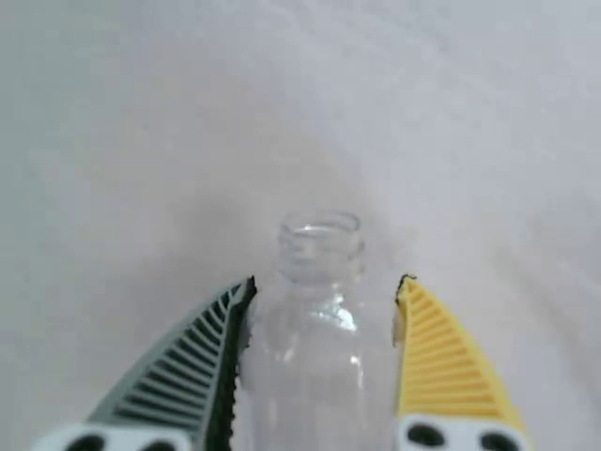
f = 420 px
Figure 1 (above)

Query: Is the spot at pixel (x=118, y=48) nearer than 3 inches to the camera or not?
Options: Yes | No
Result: No
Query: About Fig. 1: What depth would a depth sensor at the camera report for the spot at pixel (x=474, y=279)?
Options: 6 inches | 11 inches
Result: 6 inches
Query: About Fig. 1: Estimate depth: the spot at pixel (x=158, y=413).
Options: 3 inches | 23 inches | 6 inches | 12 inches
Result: 3 inches
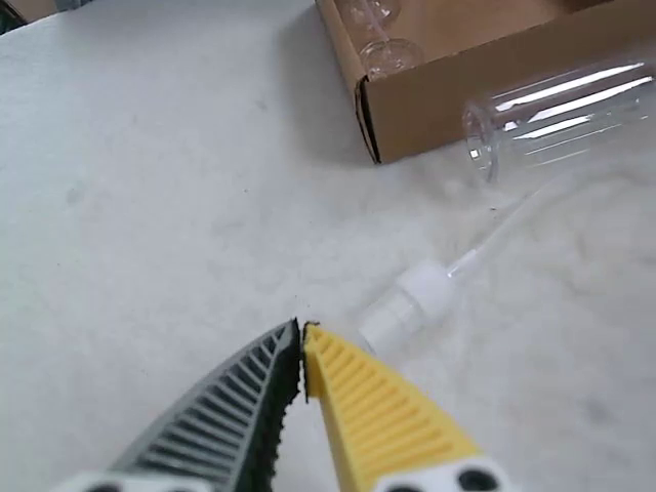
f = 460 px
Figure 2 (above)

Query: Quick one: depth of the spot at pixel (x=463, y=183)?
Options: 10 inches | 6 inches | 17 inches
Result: 10 inches
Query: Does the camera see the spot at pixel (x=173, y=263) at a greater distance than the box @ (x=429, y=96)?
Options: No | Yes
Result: Yes
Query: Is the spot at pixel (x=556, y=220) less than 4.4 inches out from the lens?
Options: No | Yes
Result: No
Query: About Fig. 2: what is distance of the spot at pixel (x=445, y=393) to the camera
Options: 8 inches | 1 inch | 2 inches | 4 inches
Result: 8 inches
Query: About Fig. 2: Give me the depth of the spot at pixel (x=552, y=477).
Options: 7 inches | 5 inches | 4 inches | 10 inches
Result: 7 inches
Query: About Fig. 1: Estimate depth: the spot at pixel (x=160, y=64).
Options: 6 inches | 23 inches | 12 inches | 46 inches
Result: 6 inches
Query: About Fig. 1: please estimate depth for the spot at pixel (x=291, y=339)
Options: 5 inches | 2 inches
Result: 5 inches
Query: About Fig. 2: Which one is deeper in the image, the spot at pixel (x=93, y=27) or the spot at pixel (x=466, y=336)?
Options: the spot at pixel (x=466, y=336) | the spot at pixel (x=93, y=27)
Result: the spot at pixel (x=93, y=27)
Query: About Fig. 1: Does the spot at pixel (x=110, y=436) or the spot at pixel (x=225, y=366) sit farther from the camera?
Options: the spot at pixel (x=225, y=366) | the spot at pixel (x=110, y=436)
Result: the spot at pixel (x=225, y=366)
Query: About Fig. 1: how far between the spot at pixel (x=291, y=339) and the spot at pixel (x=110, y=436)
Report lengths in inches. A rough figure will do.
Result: 2 inches.
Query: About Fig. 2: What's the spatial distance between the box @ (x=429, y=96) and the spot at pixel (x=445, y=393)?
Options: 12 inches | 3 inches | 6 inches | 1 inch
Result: 6 inches
